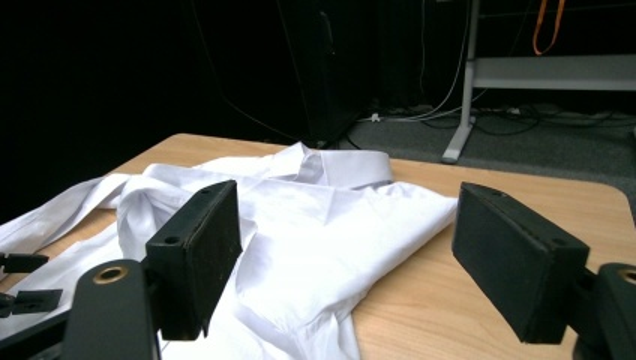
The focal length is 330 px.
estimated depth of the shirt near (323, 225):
0.37 metres.
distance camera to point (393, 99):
2.11 metres.
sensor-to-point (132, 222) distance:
0.32 metres.
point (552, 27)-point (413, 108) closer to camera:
Point (552, 27).
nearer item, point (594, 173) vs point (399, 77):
Point (594, 173).
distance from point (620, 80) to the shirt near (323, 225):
1.74 metres.
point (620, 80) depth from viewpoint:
1.41 metres.
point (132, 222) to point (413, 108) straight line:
1.97 metres.
